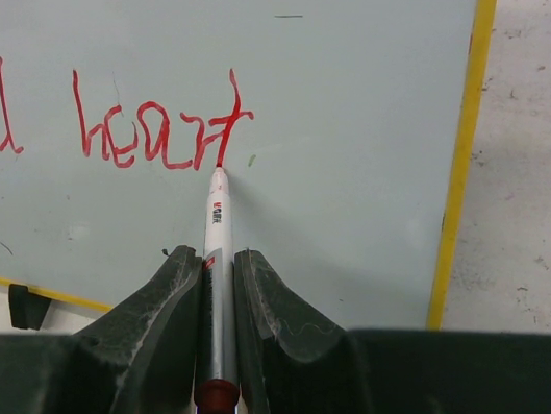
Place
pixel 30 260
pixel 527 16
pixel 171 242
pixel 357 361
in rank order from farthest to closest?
pixel 527 16, pixel 30 260, pixel 171 242, pixel 357 361

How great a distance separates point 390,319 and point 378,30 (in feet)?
0.419

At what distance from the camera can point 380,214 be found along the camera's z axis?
0.197 metres

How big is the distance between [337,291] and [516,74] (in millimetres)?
221

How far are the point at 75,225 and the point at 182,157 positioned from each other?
92 millimetres

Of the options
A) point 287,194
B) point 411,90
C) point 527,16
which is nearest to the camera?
point 411,90

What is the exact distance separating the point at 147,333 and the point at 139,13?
0.165 m

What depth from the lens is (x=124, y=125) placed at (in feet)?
0.721

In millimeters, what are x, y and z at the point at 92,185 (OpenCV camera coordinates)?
(-102, -12, 242)

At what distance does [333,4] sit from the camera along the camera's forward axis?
0.170 meters

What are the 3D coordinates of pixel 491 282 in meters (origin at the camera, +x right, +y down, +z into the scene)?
(0.125, 0.044, 0.279)

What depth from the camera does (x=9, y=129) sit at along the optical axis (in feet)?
0.804

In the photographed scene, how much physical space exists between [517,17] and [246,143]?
0.267 metres

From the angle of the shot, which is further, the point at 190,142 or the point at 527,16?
the point at 527,16

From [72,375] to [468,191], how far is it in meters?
0.306

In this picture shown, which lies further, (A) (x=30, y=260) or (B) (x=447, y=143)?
(A) (x=30, y=260)

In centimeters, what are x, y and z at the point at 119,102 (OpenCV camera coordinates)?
(-7.7, -5.1, 21.5)

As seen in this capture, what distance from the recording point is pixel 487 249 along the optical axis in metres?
0.286

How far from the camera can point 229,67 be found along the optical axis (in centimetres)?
19.2

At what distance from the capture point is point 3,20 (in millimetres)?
217

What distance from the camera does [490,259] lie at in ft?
0.933

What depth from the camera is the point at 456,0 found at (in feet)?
0.520

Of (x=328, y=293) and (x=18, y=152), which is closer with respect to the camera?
(x=328, y=293)
